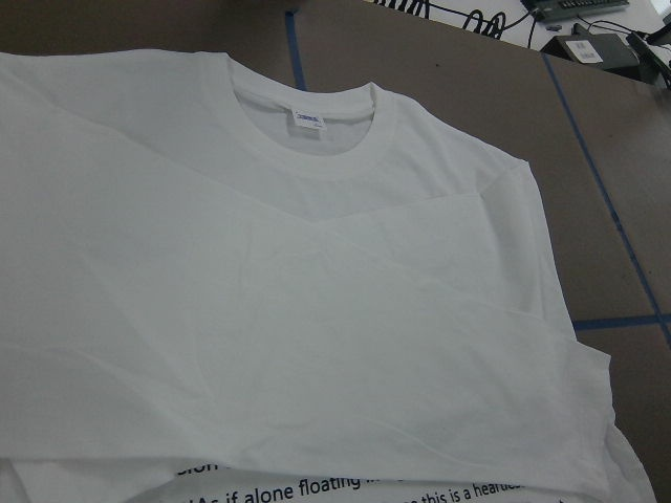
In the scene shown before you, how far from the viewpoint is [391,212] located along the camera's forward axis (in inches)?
17.29

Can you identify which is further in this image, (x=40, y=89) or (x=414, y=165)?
(x=414, y=165)

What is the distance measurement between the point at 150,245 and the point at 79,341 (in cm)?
7.6

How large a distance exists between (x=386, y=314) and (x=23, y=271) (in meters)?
0.249

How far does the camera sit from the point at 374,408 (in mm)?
348

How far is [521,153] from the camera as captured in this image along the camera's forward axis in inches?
22.41

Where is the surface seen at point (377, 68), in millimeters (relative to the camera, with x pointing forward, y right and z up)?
(520, 45, 198)

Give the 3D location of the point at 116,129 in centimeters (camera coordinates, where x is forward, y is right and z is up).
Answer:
(35.7, -16.0, 9.2)

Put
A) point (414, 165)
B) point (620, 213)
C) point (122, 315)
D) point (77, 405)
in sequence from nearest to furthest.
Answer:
point (77, 405) → point (122, 315) → point (414, 165) → point (620, 213)

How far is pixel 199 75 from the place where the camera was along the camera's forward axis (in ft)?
1.346

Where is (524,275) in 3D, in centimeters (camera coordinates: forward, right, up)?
(47.5, 18.4, -2.0)

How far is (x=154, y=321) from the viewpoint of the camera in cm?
30.9

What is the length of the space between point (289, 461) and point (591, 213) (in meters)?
0.465

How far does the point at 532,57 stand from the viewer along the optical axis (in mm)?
682

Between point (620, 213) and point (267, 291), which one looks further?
point (620, 213)

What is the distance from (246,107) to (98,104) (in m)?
0.117

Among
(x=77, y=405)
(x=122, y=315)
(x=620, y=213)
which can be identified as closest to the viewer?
(x=77, y=405)

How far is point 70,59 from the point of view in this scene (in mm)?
366

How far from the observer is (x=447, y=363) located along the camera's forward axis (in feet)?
1.284

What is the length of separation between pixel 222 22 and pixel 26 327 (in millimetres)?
318

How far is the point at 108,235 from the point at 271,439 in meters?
0.170

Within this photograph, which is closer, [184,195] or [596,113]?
[184,195]

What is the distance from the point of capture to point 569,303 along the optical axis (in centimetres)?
49.4
